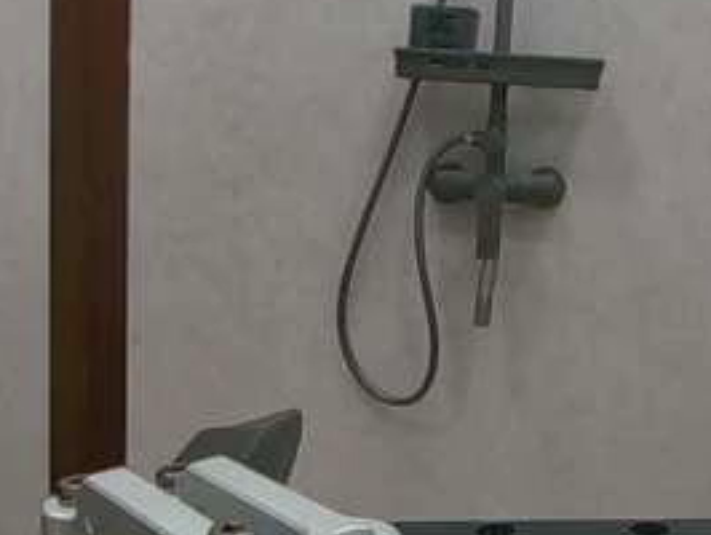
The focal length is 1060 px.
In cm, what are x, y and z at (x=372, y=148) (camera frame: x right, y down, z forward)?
(2.7, -17.3, 152.3)

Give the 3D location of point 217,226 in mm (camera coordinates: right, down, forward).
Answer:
(-199, -63, 1589)

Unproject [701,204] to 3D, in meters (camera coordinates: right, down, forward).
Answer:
(0.490, -0.088, 1.442)

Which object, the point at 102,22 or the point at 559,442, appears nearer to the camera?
the point at 102,22

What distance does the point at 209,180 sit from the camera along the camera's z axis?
158.1cm

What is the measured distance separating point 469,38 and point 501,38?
2.03 inches

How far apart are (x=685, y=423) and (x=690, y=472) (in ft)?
0.239

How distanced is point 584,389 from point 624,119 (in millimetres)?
396

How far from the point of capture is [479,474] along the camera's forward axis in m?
1.572

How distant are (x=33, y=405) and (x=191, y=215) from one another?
39.0cm

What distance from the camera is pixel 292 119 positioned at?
1540 millimetres

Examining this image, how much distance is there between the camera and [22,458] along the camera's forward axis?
5.621 ft

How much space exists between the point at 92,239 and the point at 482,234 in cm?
74.7

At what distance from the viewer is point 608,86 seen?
144.3 cm

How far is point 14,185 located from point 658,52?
3.191ft

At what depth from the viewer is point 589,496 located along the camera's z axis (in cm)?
154.4

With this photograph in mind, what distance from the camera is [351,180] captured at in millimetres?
1537

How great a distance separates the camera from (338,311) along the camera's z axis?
1572 millimetres

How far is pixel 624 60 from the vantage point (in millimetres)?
1432

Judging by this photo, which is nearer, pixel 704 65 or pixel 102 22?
pixel 102 22
